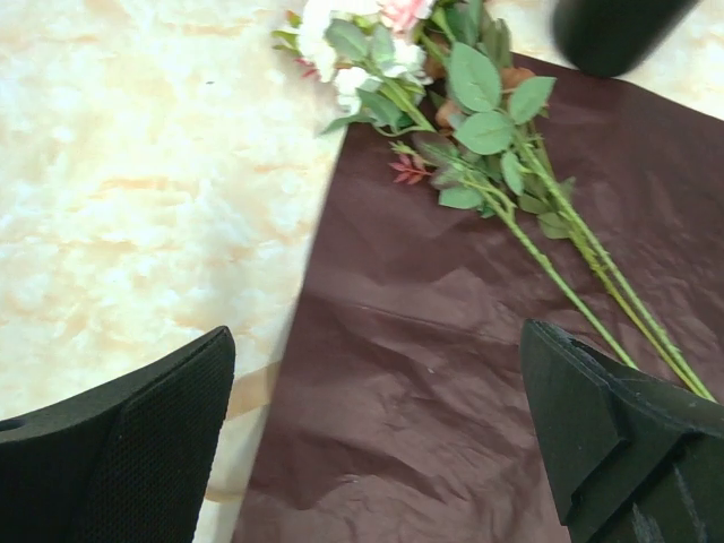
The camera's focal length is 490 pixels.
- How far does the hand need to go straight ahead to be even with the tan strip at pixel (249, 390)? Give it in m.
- About 0.081 m, forward only.
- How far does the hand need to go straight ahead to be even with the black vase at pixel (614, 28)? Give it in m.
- About 0.331 m, forward only.
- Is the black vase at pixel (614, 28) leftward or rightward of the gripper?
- Looks like right.
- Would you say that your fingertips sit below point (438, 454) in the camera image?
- No.
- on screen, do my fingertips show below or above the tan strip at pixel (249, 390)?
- The fingertips appear above the tan strip at pixel (249, 390) in the picture.
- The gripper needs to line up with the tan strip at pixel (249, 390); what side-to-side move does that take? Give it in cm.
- Best guess: 9.8 cm to the left.
